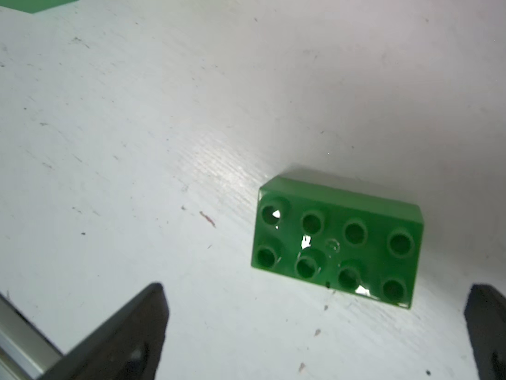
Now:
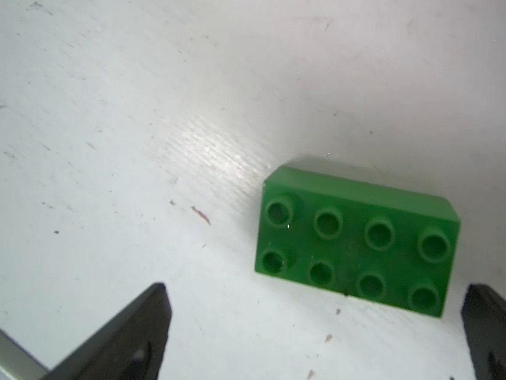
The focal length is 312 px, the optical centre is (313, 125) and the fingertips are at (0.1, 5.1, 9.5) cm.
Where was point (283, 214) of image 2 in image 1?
[274, 216]
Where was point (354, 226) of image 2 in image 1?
[333, 225]
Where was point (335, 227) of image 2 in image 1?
[318, 226]
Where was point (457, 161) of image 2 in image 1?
[426, 171]
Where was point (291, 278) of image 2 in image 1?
[281, 272]
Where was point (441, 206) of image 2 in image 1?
[409, 210]
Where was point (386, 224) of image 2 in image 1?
[360, 224]
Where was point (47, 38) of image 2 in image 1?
[84, 67]
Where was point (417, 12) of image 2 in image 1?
[390, 46]
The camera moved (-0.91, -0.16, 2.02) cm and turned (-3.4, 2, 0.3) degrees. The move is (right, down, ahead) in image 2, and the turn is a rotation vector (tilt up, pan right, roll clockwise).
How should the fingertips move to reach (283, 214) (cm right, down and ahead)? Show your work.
In image 1: (274, 216)
Lens distortion: small
Without the rotation = (274, 216) rotated by (3.4, -2, -0.3) degrees = (264, 197)
Shift in x = 264 - 283 = -19 px
Pixels from centre = 264 - 313 = -49 px
Depth = (focal length × move right - pixels from centre × move ahead) / shift = (312 × (-0.91) - (-49) × 2.02) / (-19) = (-283.92 - (-98.98)) / (-19) = -184.94 / (-19) = 9.7 cm
Right of the camera ≈ -1.0 cm
Down from the camera ≈ 2.6 cm
Offset = (right, down, depth) - fingertips = (-1.0, 2.6, 9.7) - (0.1, 5.1, 9.5) = (-1.1, -2.5, 0.2) cm
Would the fingertips close on that exact spot? no
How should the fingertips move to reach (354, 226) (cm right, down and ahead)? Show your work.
In image 1: (333, 225)
Lens distortion: small
Without the rotation = (333, 225) rotated by (3.4, -2, -0.3) degrees = (322, 205)
Shift in x = 322 - 354 = -32 px
Pixels from centre = 322 - 313 = 9 px
Depth = (focal length × move right - pixels from centre × move ahead) / shift = (312 × (-0.91) - 9 × 2.02) / (-32) = (-283.92 - 18.18) / (-32) = -302.1 / (-32) = 9.4 cm
Right of the camera ≈ 1.2 cm
Down from the camera ≈ 2.8 cm
Offset = (right, down, depth) - fingertips = (1.2, 2.8, 9.4) - (0.1, 5.1, 9.5) = (1.1, -2.3, -0.1) cm
Would the fingertips close on that exact spot? no
